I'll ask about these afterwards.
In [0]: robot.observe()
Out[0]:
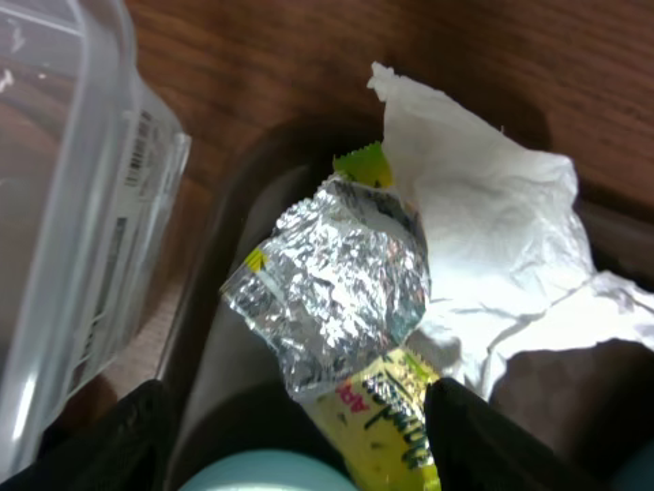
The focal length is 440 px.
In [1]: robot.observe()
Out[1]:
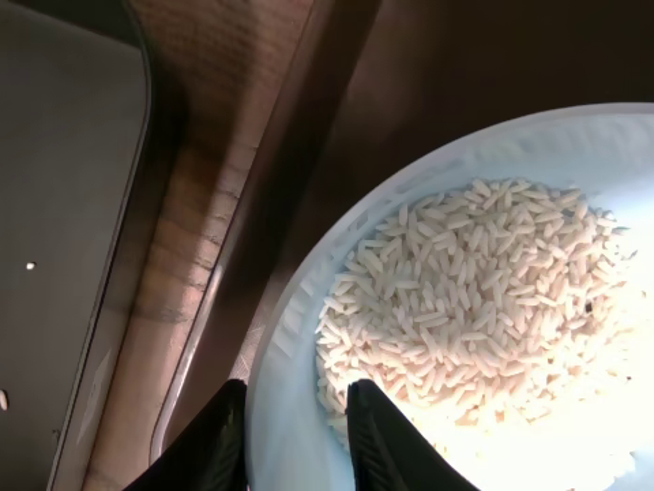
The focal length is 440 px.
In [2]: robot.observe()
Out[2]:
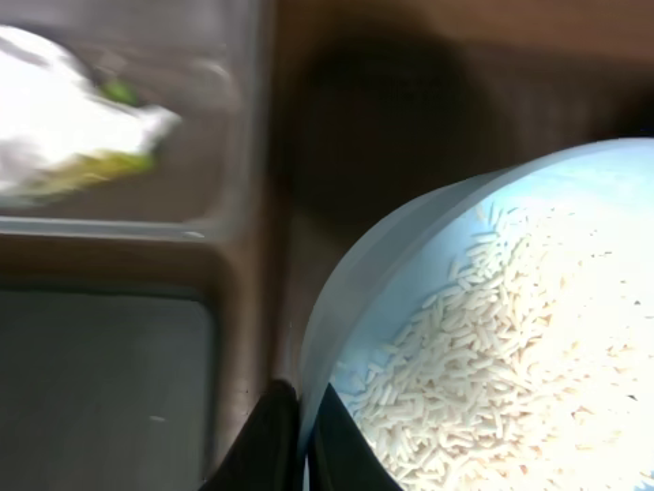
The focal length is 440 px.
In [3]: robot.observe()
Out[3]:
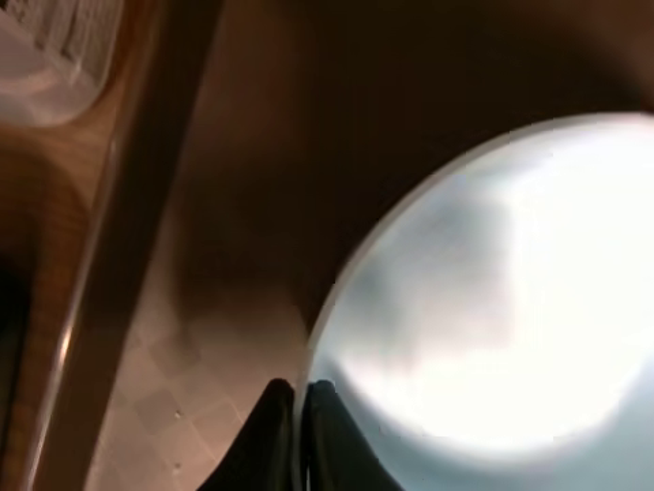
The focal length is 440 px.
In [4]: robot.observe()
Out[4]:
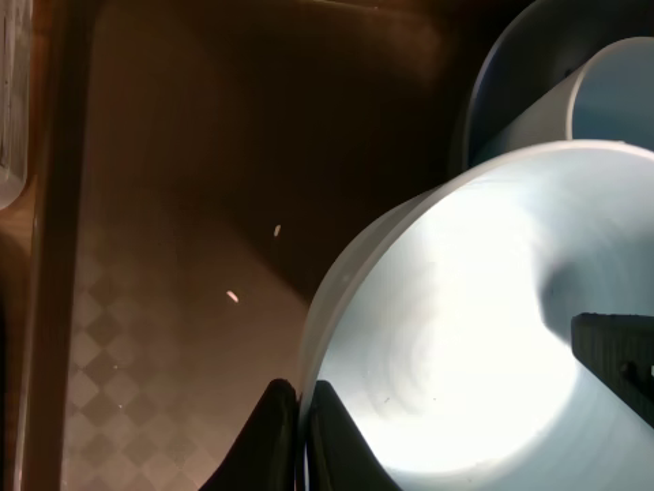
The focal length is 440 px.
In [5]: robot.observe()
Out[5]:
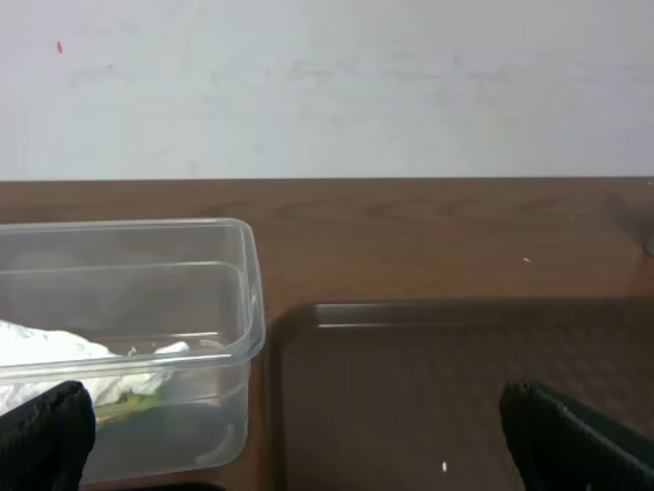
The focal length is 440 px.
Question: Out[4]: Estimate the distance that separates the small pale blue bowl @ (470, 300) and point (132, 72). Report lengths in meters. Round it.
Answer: ~0.18 m

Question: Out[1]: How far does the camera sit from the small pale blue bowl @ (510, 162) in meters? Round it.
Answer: Its depth is about 0.10 m.

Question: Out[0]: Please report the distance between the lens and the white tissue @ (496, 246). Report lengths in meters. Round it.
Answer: It's 0.17 m away.

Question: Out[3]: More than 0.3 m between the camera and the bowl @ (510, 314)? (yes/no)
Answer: No.

